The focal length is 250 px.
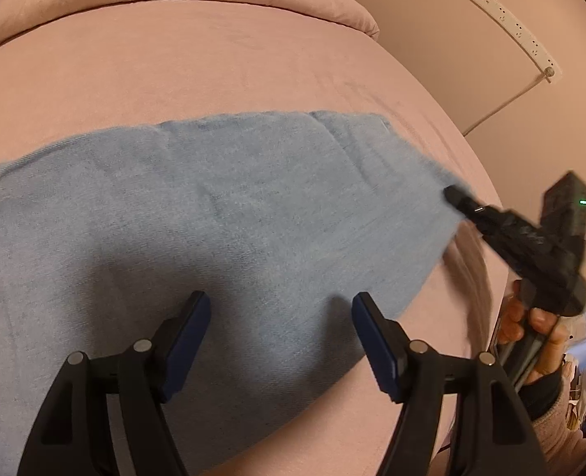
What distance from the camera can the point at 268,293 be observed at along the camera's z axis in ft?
0.41

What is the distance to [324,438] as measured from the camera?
0.342 feet

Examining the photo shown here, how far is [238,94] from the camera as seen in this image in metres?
0.18

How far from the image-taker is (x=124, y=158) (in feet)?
0.38

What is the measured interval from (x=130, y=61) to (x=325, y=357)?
0.27 metres

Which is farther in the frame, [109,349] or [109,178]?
[109,178]

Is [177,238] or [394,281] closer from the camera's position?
[177,238]

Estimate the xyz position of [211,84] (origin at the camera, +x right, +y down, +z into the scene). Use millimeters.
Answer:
(-66, -125, 172)

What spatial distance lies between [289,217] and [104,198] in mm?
105

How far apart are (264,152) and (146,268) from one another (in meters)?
0.10

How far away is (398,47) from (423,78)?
16.8 cm

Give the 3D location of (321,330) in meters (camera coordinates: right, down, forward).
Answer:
(0.016, 0.050, 0.130)

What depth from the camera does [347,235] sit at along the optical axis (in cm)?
16.2

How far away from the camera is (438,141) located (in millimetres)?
355

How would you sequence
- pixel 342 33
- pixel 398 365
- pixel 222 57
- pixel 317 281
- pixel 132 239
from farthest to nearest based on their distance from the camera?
1. pixel 342 33
2. pixel 222 57
3. pixel 317 281
4. pixel 132 239
5. pixel 398 365

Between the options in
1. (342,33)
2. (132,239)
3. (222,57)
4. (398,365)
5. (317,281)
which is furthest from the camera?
(342,33)

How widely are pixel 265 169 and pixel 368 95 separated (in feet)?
0.78

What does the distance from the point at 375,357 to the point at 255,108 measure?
186mm

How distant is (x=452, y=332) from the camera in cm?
18.6

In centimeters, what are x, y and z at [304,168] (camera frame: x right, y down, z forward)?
(0.8, -4.8, 17.2)

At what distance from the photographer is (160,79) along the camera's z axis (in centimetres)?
15.1

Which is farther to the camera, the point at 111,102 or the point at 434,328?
the point at 434,328

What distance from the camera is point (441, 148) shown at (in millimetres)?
347
